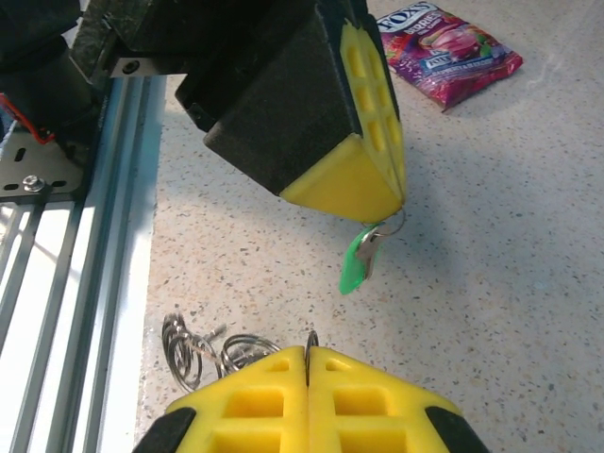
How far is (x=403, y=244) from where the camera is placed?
0.284 meters

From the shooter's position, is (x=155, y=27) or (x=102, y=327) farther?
(x=102, y=327)

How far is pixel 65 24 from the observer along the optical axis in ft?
0.853

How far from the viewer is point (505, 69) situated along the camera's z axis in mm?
402

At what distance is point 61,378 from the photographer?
22.2cm

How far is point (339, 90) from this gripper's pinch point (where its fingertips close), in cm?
7.4

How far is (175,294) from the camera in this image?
253 millimetres

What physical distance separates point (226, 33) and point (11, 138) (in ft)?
0.985

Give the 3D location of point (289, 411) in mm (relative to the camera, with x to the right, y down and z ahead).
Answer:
(-2, 31, 63)

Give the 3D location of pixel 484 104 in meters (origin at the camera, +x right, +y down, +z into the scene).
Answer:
(0.190, -0.132, 0.385)

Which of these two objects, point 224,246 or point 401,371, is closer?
point 401,371

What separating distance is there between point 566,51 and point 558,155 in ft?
0.649

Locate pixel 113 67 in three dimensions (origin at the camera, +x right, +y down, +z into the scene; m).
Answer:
(-0.056, -0.048, 0.108)

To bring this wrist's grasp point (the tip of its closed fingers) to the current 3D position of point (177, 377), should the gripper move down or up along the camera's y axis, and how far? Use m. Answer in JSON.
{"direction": "down", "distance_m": 0.055}

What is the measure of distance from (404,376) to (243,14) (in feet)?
0.702

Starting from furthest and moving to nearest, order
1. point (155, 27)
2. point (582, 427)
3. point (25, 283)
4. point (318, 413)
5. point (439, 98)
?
point (439, 98) → point (25, 283) → point (582, 427) → point (155, 27) → point (318, 413)

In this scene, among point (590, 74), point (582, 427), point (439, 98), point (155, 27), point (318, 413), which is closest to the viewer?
point (318, 413)

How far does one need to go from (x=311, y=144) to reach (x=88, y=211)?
247mm

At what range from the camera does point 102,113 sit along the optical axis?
13.33 inches

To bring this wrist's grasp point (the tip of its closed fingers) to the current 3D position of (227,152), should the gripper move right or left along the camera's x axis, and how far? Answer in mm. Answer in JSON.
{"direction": "left", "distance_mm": 27}

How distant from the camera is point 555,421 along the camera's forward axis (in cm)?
22.0

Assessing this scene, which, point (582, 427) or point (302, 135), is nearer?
point (302, 135)

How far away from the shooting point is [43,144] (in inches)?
12.13

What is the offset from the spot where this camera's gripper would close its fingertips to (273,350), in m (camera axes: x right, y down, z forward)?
(-0.021, 0.042, 0.143)

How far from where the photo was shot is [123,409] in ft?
0.707

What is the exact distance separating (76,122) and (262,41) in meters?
0.279

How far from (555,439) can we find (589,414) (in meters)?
0.029
